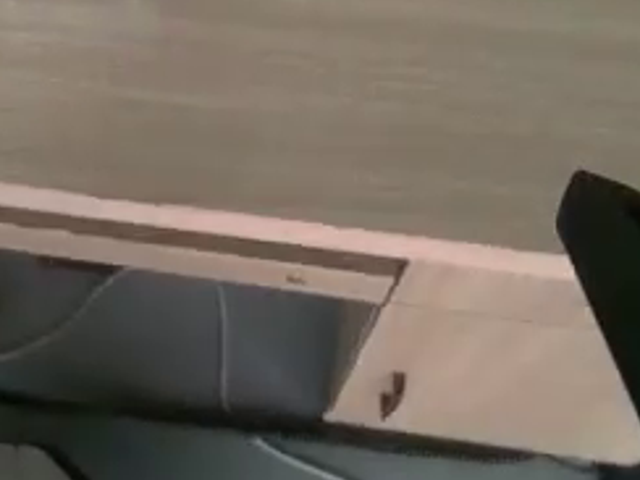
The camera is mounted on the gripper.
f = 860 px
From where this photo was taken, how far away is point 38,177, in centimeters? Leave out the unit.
41.1

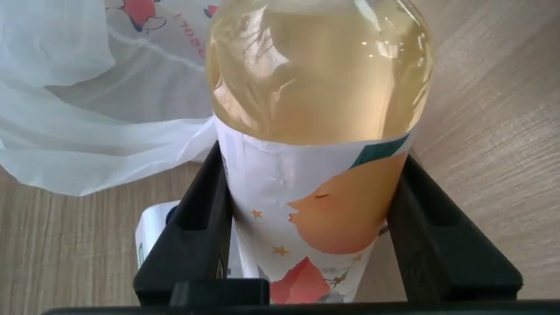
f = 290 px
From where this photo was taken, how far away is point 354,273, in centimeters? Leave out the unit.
11.5

